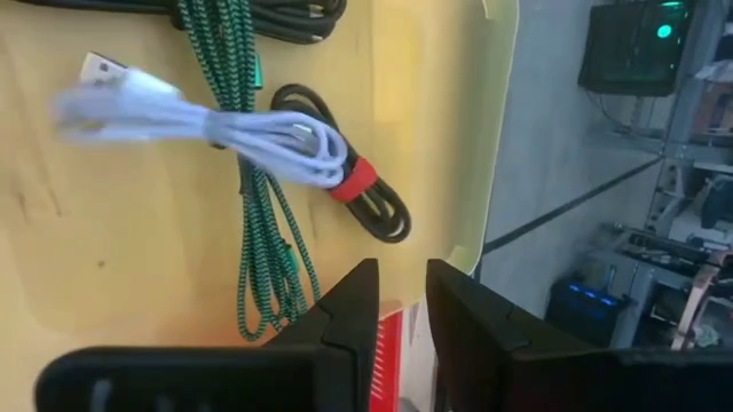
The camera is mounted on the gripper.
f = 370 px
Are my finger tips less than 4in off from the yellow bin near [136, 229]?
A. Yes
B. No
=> B
